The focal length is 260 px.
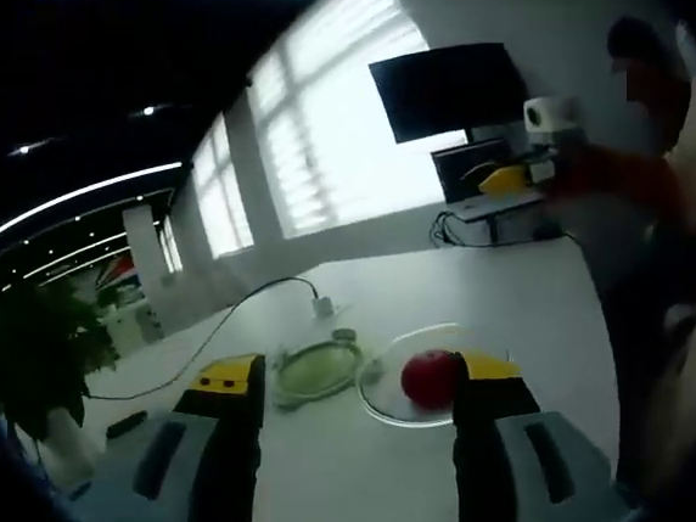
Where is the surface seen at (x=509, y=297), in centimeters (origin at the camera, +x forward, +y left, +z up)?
(41.5, -30.4, -7.2)

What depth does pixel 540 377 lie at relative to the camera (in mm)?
211

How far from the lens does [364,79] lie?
53.56 inches

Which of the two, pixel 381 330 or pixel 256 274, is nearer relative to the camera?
pixel 381 330

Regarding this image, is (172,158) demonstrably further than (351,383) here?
Yes

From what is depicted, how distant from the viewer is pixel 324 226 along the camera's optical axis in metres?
2.007

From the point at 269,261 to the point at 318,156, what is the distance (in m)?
1.305

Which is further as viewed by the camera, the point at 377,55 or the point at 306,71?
the point at 306,71

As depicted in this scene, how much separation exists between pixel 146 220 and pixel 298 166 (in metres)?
4.391

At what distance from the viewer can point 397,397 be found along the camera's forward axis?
11.33 inches

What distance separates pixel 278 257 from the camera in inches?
99.28

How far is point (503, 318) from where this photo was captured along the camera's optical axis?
1.189 ft

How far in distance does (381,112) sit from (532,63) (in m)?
0.950

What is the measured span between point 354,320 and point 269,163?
81.79 inches

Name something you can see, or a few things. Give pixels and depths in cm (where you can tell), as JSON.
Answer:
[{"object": "greenish lid", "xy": [318, 368], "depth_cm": 40.4}, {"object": "long white table", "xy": [543, 301], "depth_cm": 34.8}, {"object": "red tomato", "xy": [431, 377], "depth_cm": 23.8}, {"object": "clear container", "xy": [399, 396]}, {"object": "dark monitor", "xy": [448, 88], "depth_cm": 77.3}, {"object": "black cable", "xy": [220, 324]}]

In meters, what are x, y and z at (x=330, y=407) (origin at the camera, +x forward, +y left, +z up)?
(0.303, 0.025, -0.194)

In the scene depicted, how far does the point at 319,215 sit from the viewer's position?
6.549 ft

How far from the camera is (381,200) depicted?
157.9 cm
